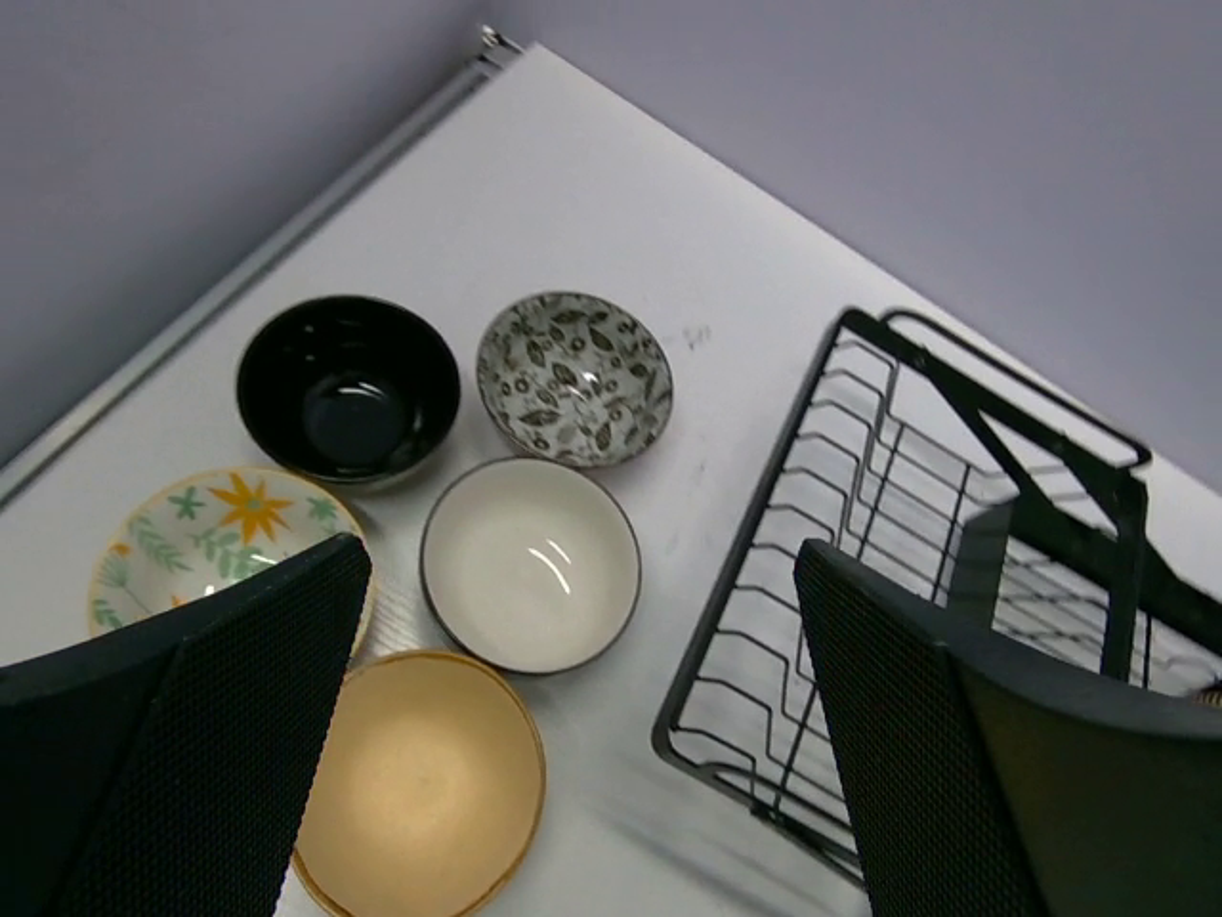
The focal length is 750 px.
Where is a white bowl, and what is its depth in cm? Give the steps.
Position in the image: (527, 549)
Edge pixels: (426, 524), (632, 607)
Size in the image = √((632 − 426)² + (607 − 524)²) = 222 px
Real size ≈ 11.4 cm
Depth = focal length × real size / size in the image = 750 × 11.4 / 222 = 38.5 cm
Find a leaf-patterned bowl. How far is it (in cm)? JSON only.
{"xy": [222, 524], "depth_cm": 37.9}
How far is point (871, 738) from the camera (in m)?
0.107
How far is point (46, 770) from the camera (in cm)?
6.6
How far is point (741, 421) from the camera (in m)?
0.526
